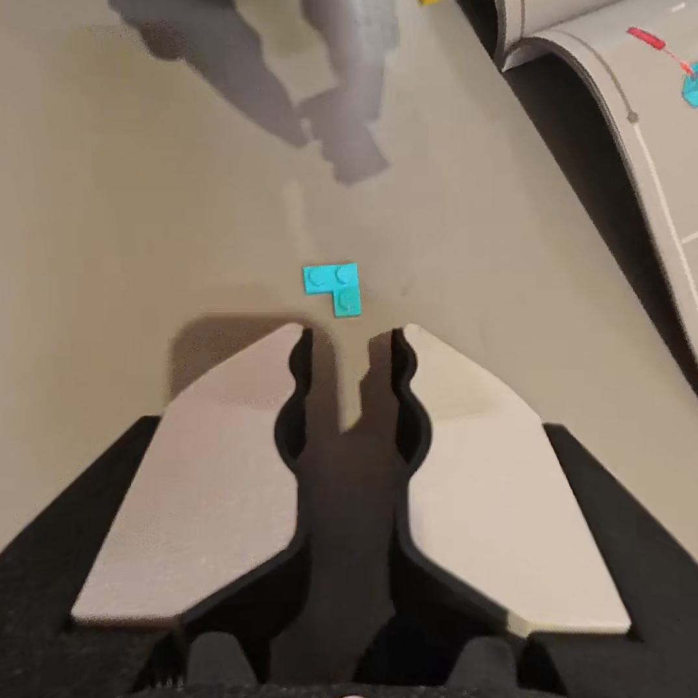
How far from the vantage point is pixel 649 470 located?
5.96 inches

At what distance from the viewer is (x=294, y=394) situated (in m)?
0.10

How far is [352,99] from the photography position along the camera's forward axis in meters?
0.18

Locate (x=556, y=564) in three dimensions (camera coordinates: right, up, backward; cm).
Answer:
(2.8, -2.9, -7.0)

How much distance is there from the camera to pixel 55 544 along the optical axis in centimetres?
7.1

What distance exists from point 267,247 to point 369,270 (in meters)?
0.03

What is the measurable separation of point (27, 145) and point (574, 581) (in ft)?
0.62

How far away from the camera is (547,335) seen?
160 millimetres

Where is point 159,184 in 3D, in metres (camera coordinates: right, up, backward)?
(-0.059, 0.052, -0.167)

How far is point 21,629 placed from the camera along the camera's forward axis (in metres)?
0.06

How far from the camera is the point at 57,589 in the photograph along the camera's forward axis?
0.215 ft

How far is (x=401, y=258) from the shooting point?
164 mm

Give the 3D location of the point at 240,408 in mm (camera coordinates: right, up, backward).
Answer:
(-20, -11, -97)

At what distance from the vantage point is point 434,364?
0.11 meters
